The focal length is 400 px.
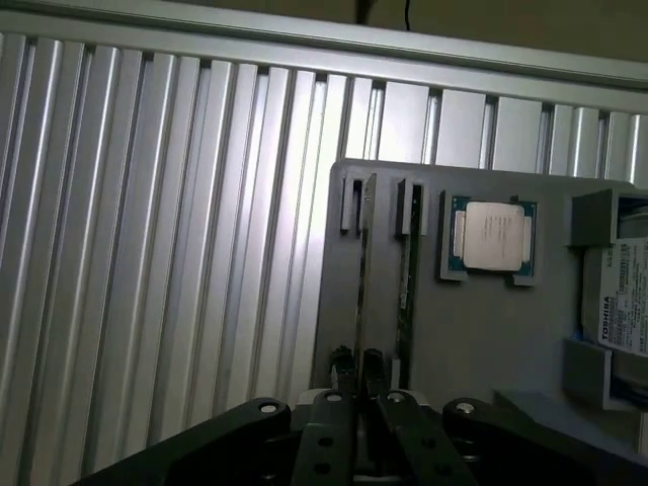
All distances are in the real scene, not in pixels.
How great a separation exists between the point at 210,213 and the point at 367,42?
0.520 feet

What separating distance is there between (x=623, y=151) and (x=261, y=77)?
0.256 m

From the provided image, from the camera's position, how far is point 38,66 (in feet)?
0.887

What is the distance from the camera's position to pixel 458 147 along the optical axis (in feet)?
0.886

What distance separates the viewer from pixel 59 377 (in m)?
0.259

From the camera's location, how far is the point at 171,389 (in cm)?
25.9

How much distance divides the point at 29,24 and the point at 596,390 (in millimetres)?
431

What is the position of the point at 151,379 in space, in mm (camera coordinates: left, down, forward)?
(112, 86, 259)

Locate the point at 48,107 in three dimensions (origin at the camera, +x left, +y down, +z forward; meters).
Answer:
(0.188, -0.095, 0.269)

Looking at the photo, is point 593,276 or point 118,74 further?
point 118,74

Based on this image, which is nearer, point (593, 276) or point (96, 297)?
point (593, 276)

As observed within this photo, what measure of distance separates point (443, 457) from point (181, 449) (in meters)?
0.053

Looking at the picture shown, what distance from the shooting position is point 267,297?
0.867ft

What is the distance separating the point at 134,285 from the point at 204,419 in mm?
100

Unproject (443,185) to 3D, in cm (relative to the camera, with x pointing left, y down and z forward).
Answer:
(-7.9, -4.1, 26.2)

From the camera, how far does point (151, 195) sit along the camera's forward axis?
267 mm

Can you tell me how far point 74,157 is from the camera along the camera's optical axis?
26.8cm

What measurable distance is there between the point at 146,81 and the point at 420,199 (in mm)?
204

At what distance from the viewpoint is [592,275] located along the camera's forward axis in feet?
0.800

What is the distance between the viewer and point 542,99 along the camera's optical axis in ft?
0.898
